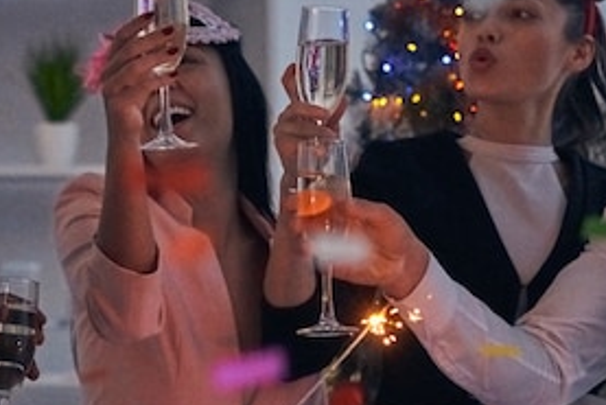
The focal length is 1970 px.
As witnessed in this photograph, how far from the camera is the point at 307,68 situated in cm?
257

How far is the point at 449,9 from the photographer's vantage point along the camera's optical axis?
4167mm

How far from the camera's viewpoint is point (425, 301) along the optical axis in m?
2.60

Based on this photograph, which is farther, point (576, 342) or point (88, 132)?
point (88, 132)

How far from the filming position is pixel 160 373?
2676 mm

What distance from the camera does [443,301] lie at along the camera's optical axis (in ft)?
8.56

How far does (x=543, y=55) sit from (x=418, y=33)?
48.3 inches

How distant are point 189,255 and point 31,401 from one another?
1.97 metres

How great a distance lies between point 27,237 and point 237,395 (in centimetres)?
205

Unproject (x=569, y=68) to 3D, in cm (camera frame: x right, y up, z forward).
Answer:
(42, 21, 309)

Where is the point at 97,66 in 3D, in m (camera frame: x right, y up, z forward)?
(-0.31, 0.20, 2.98)

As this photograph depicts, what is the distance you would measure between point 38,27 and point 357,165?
181cm

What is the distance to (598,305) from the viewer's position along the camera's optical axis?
2.75m

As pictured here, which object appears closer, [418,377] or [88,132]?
[418,377]

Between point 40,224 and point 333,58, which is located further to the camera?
point 40,224

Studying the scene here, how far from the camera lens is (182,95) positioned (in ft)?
9.09

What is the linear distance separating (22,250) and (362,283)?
2.06 metres

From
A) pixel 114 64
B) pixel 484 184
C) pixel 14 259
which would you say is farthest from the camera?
pixel 14 259

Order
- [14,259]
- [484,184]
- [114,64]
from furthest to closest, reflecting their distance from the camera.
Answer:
1. [14,259]
2. [484,184]
3. [114,64]

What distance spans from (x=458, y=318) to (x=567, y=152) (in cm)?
53

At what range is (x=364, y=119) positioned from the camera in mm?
4291

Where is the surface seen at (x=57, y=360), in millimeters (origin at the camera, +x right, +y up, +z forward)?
(-568, -365, 4574)

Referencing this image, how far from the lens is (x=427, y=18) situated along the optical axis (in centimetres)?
421
